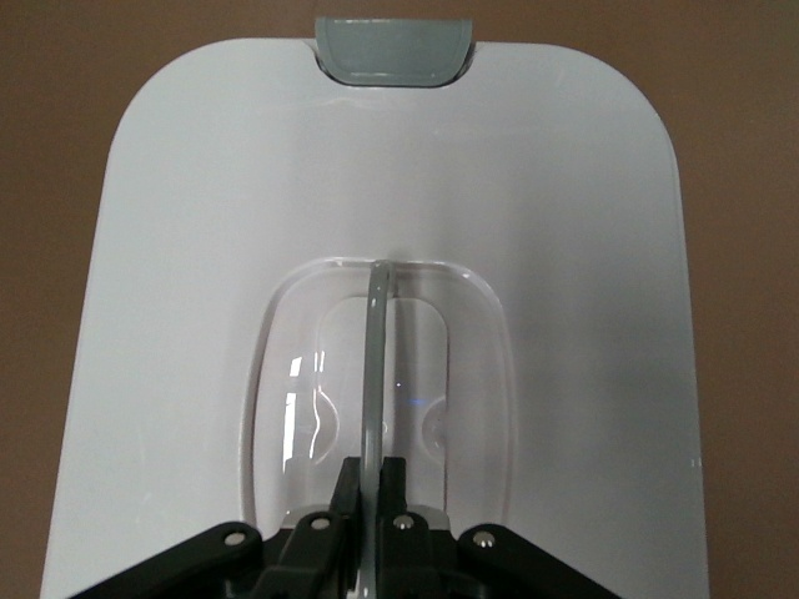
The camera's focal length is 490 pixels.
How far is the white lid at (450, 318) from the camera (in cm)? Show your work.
Real size ~ 23.7 cm
Opposite edges: (81, 318), (691, 318)
Apparent size = 691 - 81 = 610 px
Distance from the camera = focal length * real size / apparent size = 490 * 23.7 / 610 = 19.0 cm
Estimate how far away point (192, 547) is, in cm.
10.6
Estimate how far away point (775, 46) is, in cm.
38.7
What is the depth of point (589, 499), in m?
0.176
